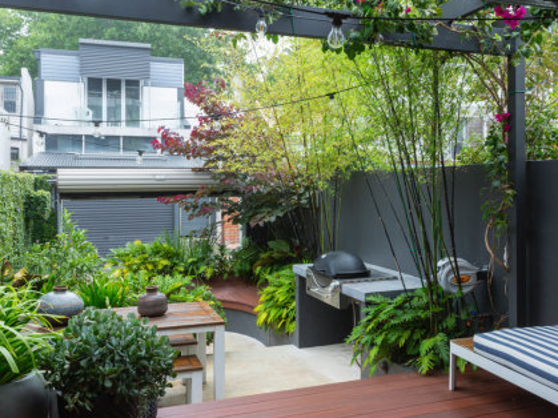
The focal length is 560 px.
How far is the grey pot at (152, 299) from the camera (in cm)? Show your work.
Edge pixels: (152, 285), (152, 317)
Actual span ≈ 25.6 cm
Span in the image = 317 − 285 = 32 px
Depth = focal length × actual span / span in the image = 560 × 25.6 / 32 = 448.0 cm
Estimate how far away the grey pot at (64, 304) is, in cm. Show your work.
Edge pixels: (45, 317), (75, 292)
Actual span ≈ 28.0 cm
Span in the image = √((75 − 45)² + (317 − 292)²) = 39 px
Depth = focal length × actual span / span in the image = 560 × 28.0 / 39 = 402.1 cm
